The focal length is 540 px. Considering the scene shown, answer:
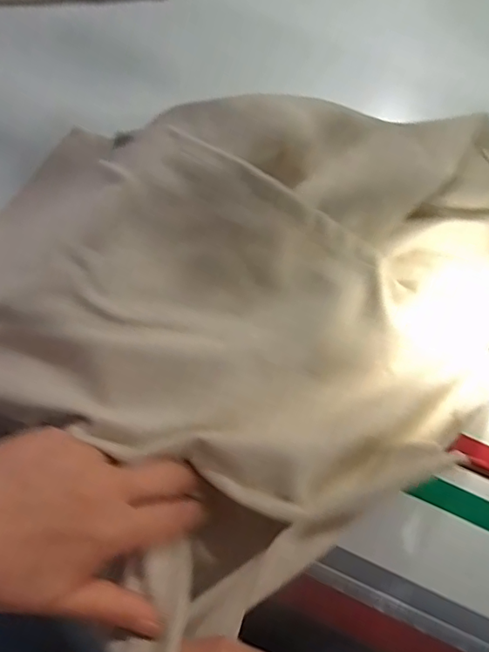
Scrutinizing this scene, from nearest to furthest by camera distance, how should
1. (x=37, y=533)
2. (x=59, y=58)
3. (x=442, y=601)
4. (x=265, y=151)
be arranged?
1. (x=37, y=533)
2. (x=442, y=601)
3. (x=265, y=151)
4. (x=59, y=58)

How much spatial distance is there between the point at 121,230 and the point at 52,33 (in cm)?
23.7

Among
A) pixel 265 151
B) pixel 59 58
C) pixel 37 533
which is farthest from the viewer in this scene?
pixel 59 58

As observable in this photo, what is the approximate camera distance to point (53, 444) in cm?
25.7

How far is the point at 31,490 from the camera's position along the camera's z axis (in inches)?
9.39

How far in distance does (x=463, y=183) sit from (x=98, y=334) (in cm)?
26.3

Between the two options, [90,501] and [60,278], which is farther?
[60,278]

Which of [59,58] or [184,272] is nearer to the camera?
[184,272]

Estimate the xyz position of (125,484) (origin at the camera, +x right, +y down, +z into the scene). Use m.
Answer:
(-0.059, 0.080, 0.265)

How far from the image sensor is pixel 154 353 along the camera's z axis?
0.989 ft

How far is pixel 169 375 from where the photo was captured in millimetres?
302

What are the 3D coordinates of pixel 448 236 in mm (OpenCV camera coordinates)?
(138, -59, 364)

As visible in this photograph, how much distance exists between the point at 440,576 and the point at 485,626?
3.6cm

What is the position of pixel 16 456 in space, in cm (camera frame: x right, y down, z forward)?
(-10.5, 6.1, 24.7)

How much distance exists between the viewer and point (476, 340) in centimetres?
34.5

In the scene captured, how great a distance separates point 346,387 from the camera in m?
0.316

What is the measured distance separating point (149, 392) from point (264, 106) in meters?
0.196

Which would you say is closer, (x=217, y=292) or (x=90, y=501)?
(x=90, y=501)

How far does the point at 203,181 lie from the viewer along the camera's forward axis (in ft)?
0.998

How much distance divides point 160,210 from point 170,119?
6.6cm

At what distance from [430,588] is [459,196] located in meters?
0.255

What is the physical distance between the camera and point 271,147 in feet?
1.149

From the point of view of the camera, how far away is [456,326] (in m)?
0.349
